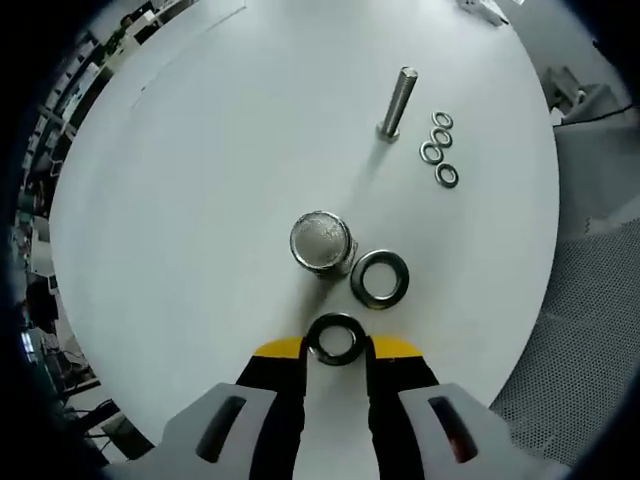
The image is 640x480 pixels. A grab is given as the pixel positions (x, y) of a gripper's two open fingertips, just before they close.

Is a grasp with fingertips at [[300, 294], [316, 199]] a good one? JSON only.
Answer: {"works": true}

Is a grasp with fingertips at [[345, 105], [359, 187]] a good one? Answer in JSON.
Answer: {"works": false, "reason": "misses"}

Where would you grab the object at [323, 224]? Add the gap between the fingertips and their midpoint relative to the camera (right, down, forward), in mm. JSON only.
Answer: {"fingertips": [[281, 249], [373, 248]], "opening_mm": 40, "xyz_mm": [-3, 2, 92]}

